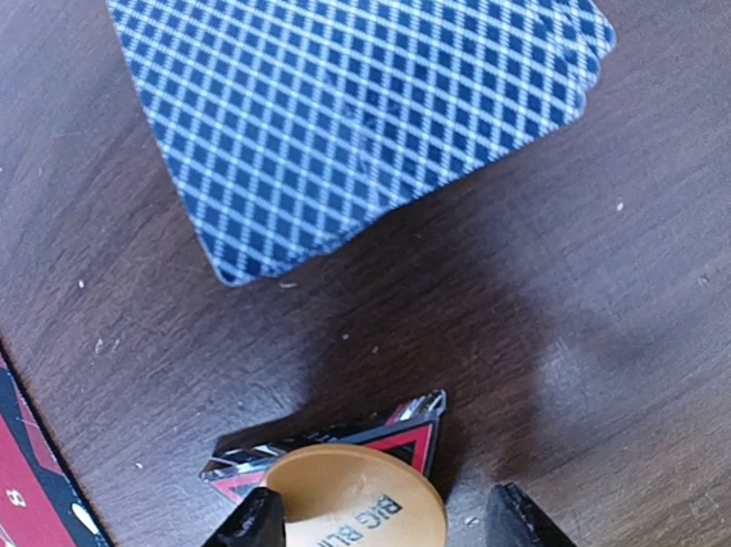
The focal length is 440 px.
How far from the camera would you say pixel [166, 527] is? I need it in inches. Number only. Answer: 4.8
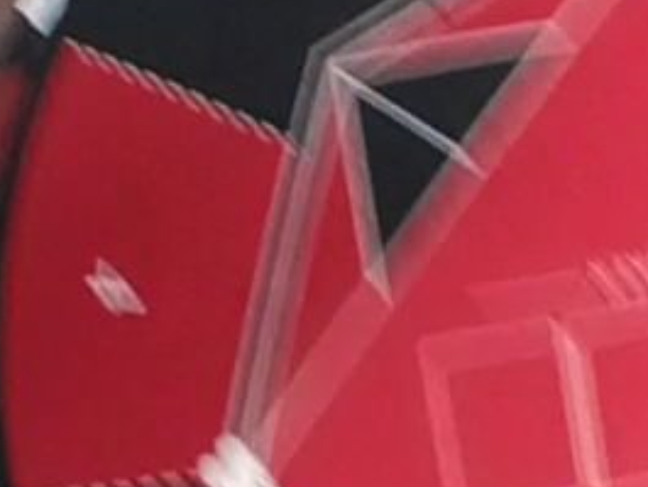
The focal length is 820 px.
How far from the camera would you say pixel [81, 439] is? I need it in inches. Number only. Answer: 8.8
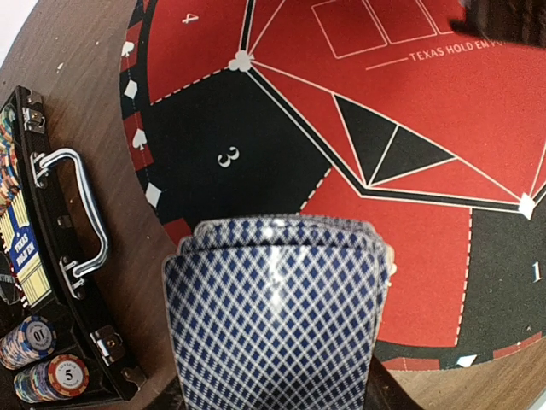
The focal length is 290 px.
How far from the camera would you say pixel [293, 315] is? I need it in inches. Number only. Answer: 2.5
